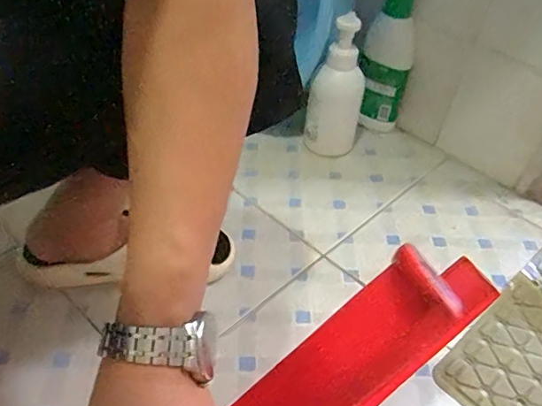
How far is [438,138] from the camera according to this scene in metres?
0.943

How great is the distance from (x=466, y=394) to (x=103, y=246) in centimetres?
46.5

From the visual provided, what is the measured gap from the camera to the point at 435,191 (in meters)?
0.888

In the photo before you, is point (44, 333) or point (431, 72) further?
point (431, 72)

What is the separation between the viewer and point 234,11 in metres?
0.290

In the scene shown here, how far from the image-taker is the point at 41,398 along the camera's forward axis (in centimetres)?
56.0

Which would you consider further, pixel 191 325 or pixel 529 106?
pixel 529 106

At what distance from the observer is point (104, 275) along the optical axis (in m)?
0.655

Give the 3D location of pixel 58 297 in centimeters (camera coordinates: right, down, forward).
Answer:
(-27.5, 12.3, 66.5)

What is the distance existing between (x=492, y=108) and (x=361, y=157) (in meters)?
0.227

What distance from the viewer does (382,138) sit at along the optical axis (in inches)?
37.62

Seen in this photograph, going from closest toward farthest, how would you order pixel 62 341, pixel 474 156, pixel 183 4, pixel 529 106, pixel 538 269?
pixel 183 4
pixel 62 341
pixel 538 269
pixel 529 106
pixel 474 156

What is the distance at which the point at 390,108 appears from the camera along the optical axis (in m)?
0.939

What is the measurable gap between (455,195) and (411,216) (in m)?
0.107

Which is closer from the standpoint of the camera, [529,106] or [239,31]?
[239,31]

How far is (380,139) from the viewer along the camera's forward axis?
0.955 meters

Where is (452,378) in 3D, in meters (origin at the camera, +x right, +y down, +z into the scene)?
(0.218, 0.210, 0.610)

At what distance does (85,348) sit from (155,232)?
388 millimetres

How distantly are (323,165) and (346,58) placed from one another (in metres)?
0.180

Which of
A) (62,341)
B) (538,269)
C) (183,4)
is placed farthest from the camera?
(538,269)

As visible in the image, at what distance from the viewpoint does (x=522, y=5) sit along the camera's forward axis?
784mm

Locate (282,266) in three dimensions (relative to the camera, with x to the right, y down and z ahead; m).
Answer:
(0.016, 0.092, 0.736)

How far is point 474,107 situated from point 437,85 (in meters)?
0.075
